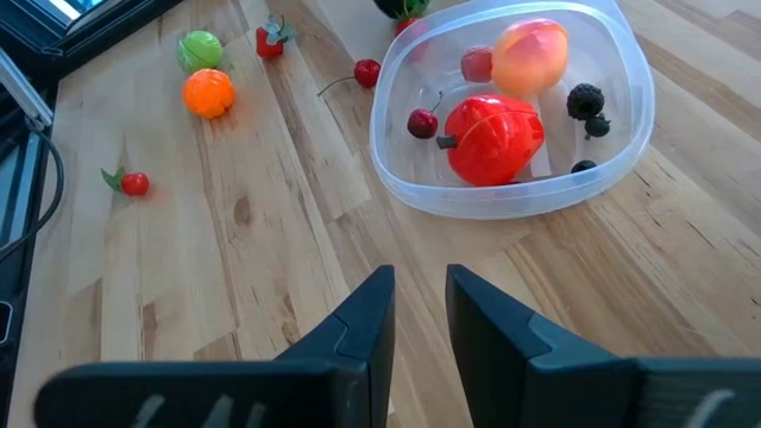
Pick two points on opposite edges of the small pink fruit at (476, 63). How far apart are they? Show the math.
Actual size ≈ 2.9 cm
Opposite edges: (476, 46), (476, 81)
Apparent size = 81 − 46 = 35 px
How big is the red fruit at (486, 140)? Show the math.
Actual size ≈ 6.3 cm
Opposite edges: (457, 172), (522, 102)
Apparent size = √((522 − 457)² + (172 − 102)²) = 96 px
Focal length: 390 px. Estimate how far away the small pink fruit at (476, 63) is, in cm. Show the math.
Depth = focal length × actual size ÷ apparent size = 390 × 2.9 ÷ 35 = 32.3 cm
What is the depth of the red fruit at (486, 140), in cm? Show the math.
Depth = focal length × actual size ÷ apparent size = 390 × 6.3 ÷ 96 = 25.6 cm
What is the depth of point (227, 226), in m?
0.345
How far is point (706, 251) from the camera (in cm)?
21.6
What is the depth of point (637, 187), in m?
0.244
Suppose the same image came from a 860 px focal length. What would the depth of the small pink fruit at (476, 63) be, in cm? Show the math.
Depth = focal length × actual size ÷ apparent size = 860 × 2.9 ÷ 35 = 71.3 cm
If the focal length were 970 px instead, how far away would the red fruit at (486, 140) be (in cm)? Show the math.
Depth = focal length × actual size ÷ apparent size = 970 × 6.3 ÷ 96 = 63.7 cm
